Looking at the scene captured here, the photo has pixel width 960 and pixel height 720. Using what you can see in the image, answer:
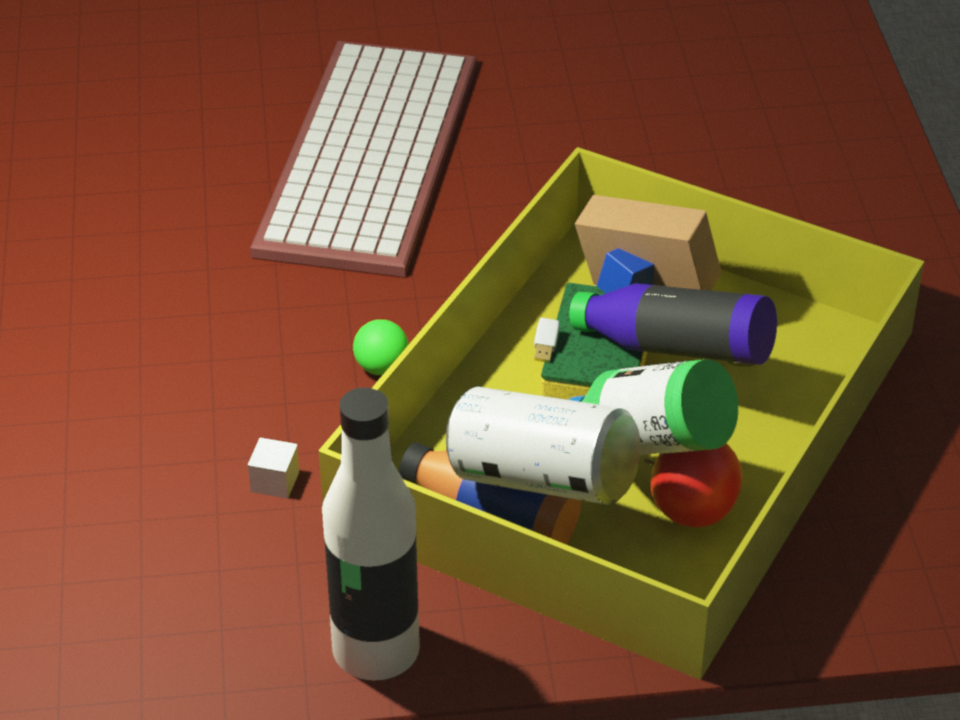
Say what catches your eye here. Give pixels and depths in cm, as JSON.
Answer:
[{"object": "can", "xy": [543, 445], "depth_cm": 149.9}, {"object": "bottle", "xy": [681, 321], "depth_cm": 163.8}]

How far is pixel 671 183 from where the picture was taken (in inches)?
70.45

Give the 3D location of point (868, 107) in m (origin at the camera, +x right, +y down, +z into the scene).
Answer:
(0.347, -0.225, 1.988)

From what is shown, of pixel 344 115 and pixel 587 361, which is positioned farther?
pixel 344 115

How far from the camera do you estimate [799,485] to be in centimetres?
158.4

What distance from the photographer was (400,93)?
6.480ft

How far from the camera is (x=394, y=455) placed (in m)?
1.663

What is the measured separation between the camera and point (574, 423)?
1.495 meters

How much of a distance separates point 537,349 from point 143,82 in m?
0.536

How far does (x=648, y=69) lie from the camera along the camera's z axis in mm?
2031

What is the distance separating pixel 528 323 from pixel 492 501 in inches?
9.36

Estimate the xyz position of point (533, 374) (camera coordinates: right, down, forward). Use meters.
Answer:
(0.042, 0.011, 1.728)

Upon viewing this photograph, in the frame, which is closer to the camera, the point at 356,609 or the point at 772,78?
the point at 356,609

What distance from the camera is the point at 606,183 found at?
5.986ft

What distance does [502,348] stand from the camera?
175.0cm

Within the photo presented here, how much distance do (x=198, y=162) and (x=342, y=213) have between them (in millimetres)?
157

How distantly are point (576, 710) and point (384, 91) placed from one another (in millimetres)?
689
